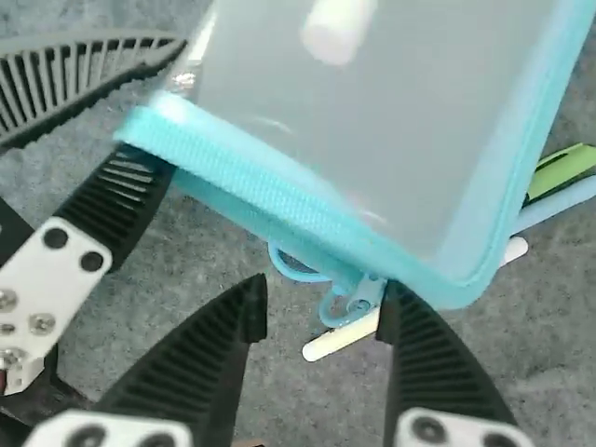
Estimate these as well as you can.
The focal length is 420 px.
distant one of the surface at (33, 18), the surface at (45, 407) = The surface at (45, 407).
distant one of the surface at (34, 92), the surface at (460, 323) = The surface at (460, 323).
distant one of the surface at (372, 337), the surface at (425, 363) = The surface at (372, 337).
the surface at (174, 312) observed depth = 25.4 cm.
